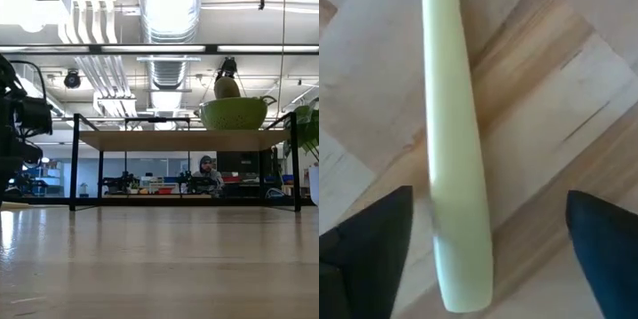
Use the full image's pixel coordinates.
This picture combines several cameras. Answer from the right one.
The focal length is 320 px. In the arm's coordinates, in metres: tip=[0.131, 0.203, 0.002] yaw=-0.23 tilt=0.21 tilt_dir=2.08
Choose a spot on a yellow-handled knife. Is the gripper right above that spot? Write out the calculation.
Yellow-handled knife: at (453, 142)
Where the gripper would land: (490, 200)
Gap right in the picture: about -0.010 m
Gap up in the picture: about 0.021 m
Picture right, in the arm's axes = (cos(yaw), sin(yaw)) = (cos(-0.23), sin(-0.23)) = (0.974, -0.228)
Picture up, in the arm's axes = (-sin(yaw), cos(yaw)) = (0.228, 0.974)
Move = gap right * picture right + gap up * picture up = -0.010 * (0.974, -0.228) + 0.021 * (0.228, 0.974) = (-0.005, 0.023) m
New position = tip + move = (0.131, 0.203) + (-0.005, 0.023) = (0.126, 0.226) m
Distance to move = sqrt((-0.005)^2 + 0.023^2) = 0.024 m
Lined up (within 0.02 m)? 0.024 >= 0.02, so no
